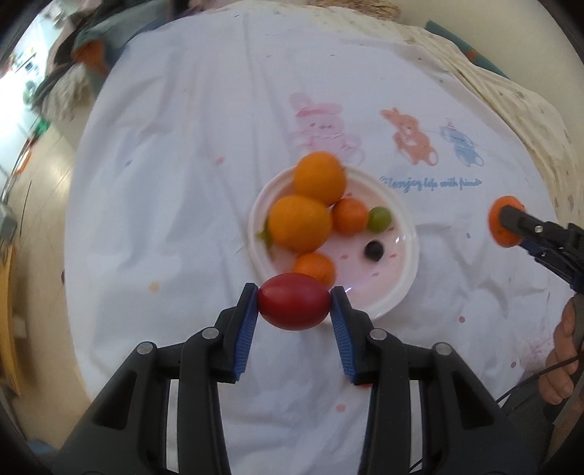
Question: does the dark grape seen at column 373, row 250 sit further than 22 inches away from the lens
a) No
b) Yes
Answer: a)

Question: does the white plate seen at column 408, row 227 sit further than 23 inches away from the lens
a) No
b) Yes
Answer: a)

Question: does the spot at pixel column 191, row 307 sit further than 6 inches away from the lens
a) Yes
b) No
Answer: a)

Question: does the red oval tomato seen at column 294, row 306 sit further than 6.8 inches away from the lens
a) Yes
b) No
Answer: b)

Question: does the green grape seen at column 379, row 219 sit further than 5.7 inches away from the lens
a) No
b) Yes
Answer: b)

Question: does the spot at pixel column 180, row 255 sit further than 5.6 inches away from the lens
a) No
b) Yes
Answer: b)

